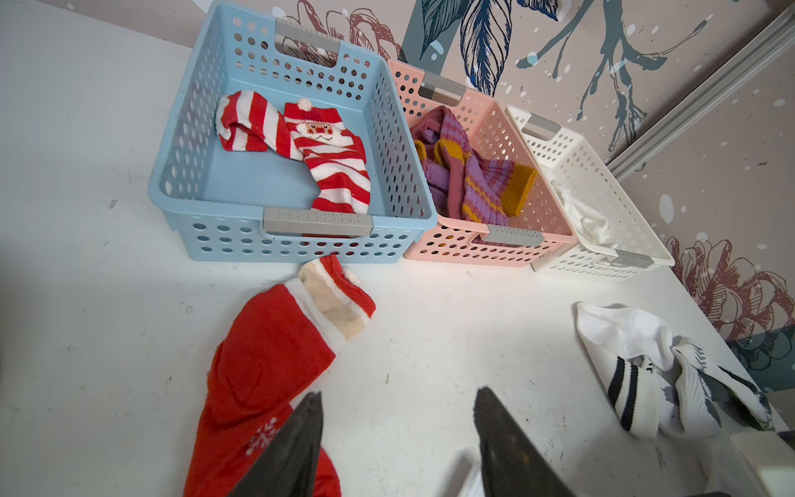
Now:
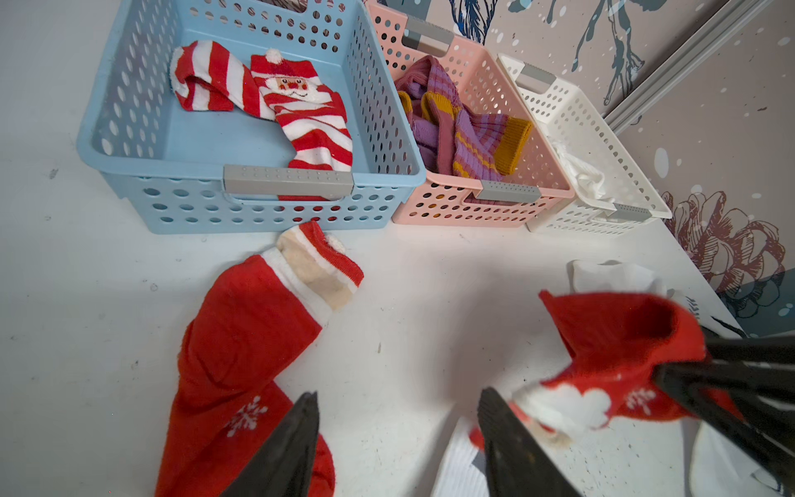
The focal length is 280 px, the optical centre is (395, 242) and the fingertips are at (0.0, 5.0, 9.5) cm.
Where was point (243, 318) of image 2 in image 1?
[266, 343]
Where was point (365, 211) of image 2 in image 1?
[380, 248]
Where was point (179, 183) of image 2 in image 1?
[223, 220]
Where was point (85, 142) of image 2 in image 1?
[155, 185]
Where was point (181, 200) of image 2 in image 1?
[223, 233]
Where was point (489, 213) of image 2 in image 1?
[495, 254]
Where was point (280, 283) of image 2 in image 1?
[300, 311]
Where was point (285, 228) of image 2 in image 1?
[307, 260]
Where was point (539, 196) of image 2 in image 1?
[542, 240]
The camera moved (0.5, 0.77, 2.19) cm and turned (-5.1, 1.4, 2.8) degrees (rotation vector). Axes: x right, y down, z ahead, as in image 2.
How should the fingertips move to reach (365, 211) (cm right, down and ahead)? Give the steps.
Same point in image 1: (380, 248)
Lens distortion: small, but non-square pixels can throw off triangulation
Depth by eye ≈ 25.2 cm
Right of the camera ≈ -2.7 cm
Down from the camera ≈ -2.6 cm
Offset = (right, down, depth) − fingertips = (-2.7, -2.6, 25.2) − (0.0, 5.0, 9.5) = (-2.7, -7.6, 15.7) cm
Is that point where the fingertips would close? no
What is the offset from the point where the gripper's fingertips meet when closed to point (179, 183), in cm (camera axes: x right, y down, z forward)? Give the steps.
Same point in image 1: (223, 220)
Lens distortion: small
With the camera's turn undone = (223, 220) rotated by (5.1, -1.4, -2.8) degrees = (210, 203)
Parallax in x = 210 − 179 = 31 px
Pixels from centre = 210 − 395 = -185 px
Depth = (focal length × move right − pixels from centre × move ahead) ÷ parallax = (280 × 0.5 − (-185) × 2.19) ÷ 31 = (140 − (-405.15)) ÷ 31 = 545.15 ÷ 31 = 17.6 cm
Right of the camera ≈ -13.7 cm
Down from the camera ≈ -3.5 cm
Offset = (right, down, depth) − fingertips = (-13.7, -3.5, 17.6) − (0.0, 5.0, 9.5) = (-13.7, -8.5, 8.1) cm
Is that point where the fingertips would close? no
